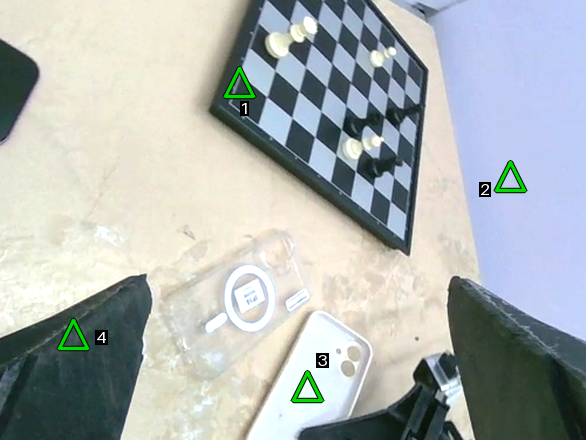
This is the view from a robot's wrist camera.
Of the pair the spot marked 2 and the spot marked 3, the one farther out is the spot marked 2.
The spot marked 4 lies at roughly 10 centimetres from the camera.
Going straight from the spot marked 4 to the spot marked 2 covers 80 centimetres.
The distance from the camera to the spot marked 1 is 47 centimetres.
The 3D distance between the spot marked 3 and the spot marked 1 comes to 29 centimetres.
